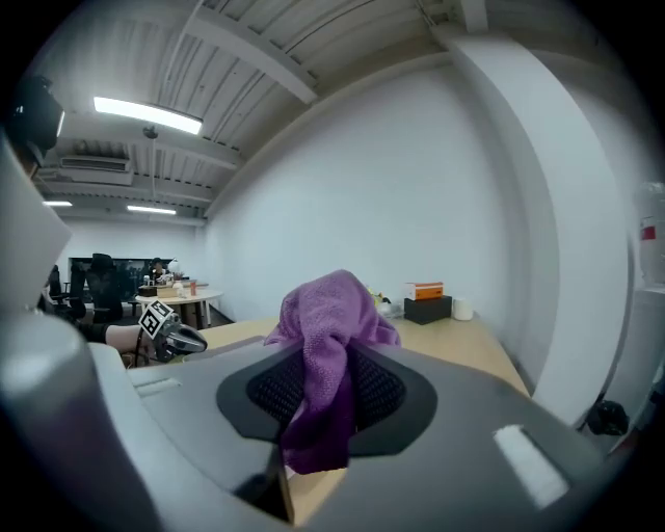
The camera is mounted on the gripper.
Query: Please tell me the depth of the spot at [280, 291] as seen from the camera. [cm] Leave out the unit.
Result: 155
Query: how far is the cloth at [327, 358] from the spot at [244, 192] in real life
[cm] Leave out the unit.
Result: 269
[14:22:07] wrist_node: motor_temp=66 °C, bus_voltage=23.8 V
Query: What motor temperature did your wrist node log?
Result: The wrist node logged a motor temperature of 66 °C.
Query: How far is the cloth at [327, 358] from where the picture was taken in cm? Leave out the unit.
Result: 9
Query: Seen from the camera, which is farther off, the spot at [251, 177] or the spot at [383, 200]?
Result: spot at [251, 177]
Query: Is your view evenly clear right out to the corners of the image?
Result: No, the wide-angle view is distorted and fades to black at the corners.
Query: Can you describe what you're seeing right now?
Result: I see a purple cloth held in a grey gripper with dark textured pads, above a light wooden table beside a white wall, with an office area with desks and chairs in the background.
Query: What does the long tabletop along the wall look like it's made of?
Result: Light wood or wood laminate
